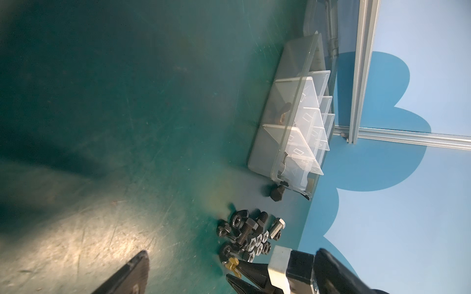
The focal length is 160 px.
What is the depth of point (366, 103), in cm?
55.7
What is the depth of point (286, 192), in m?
0.41
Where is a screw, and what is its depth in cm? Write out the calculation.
Position in the image: (278, 225)
Edges: (271, 238), (282, 219)
Apparent size = sqrt((282 - 271)^2 + (238 - 219)^2) = 22 px
Physical size ≈ 4.8 cm
Depth = focal length * physical size / apparent size = 160 * 4.8 / 22 = 34.9 cm
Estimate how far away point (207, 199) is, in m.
0.19
